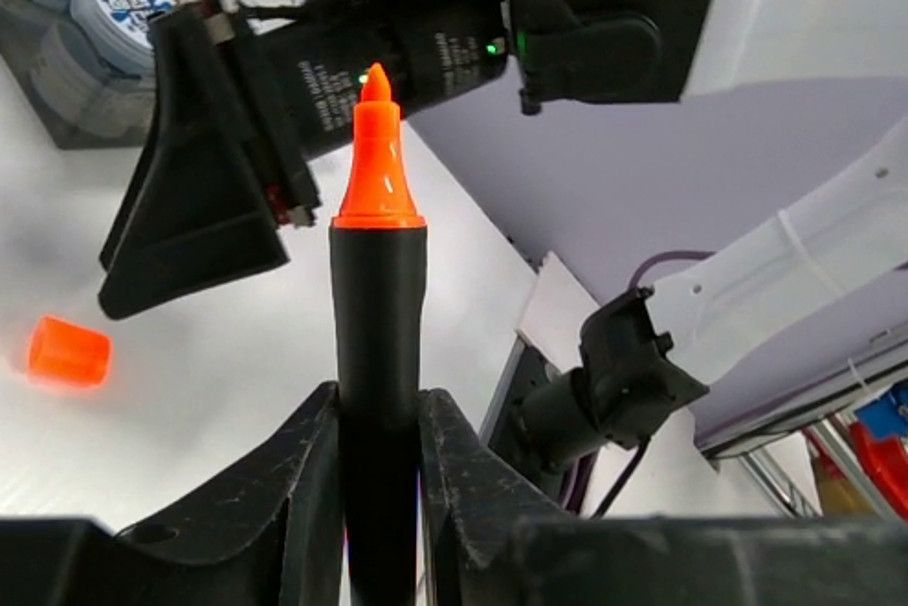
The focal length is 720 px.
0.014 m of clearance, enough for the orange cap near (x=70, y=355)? no
